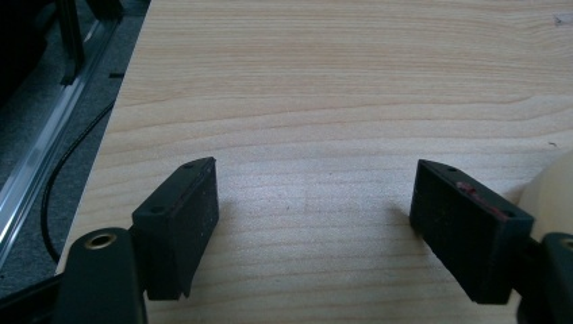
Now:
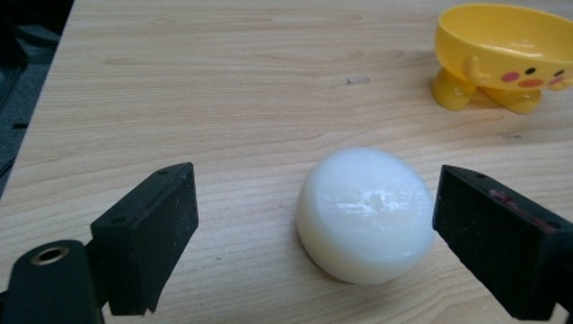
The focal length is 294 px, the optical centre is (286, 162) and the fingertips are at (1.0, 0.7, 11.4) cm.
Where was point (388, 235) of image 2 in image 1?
out of view
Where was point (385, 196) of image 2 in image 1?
out of view
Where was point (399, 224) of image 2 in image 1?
out of view
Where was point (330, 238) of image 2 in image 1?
out of view
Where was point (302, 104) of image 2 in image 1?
[487, 51]
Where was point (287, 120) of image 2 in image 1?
[468, 73]
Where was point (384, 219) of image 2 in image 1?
out of view
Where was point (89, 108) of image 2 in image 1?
[200, 38]
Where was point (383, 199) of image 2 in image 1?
out of view
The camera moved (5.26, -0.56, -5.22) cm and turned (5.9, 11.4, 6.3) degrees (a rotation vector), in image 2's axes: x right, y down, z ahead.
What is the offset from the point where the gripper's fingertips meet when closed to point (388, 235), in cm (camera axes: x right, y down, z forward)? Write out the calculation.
In image 1: out of view, so can't triangulate
Estimated depth ~ 12.8 cm
Right of the camera = (x - centre x) * depth / focal length = (388 - 286) * 12.8 / 294 = 4.4 cm
Down from the camera = (y - centre y) * depth / focal length = (235 - 162) * 12.8 / 294 = 3.2 cm
From the fingertips = (right, down, depth) - fingertips = (4.4, 3.2, 12.8) - (1.0, 0.7, 11.4) = (3.4, 2.5, 1.4) cm
Would the fingertips close on that exact spot? no
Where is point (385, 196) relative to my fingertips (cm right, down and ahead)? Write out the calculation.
In image 1: out of view, so can't triangulate
Estimated depth ~ 13.7 cm
Right of the camera = (x - centre x) * depth / focal length = (385 - 286) * 13.7 / 294 = 4.6 cm
Down from the camera = (y - centre y) * depth / focal length = (196 - 162) * 13.7 / 294 = 1.6 cm
From the fingertips = (right, down, depth) - fingertips = (4.6, 1.6, 13.7) - (1.0, 0.7, 11.4) = (3.6, 0.9, 2.3) cm
Would the fingertips close on that exact spot? no
